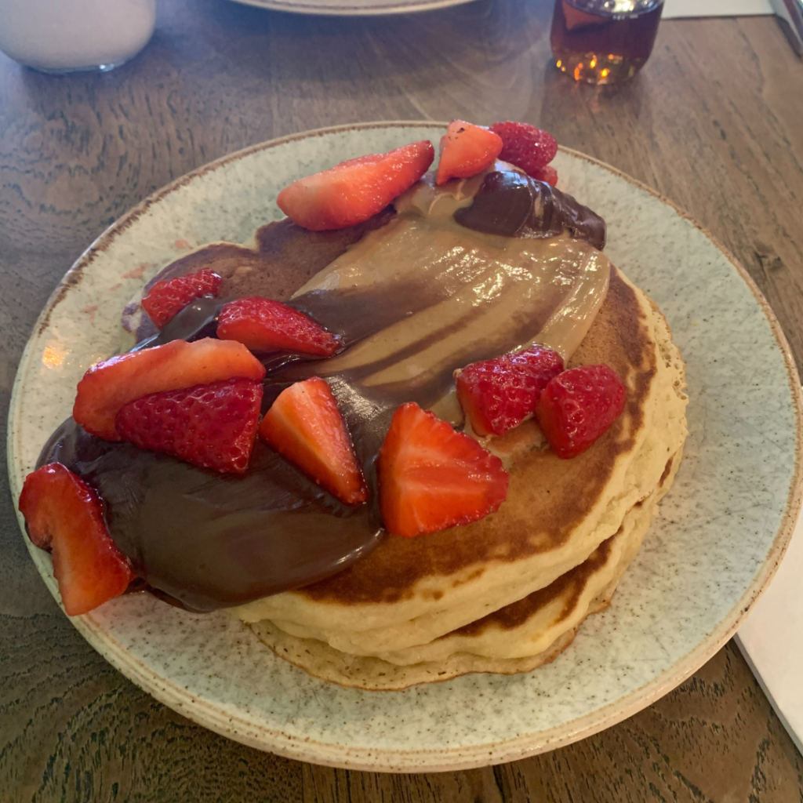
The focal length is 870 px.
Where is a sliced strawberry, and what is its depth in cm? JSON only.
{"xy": [156, 377], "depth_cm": 25.7}
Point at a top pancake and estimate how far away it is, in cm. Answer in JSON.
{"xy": [535, 495], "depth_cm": 26.2}
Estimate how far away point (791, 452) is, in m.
0.28
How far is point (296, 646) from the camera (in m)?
0.26
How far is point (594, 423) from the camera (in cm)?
25.8
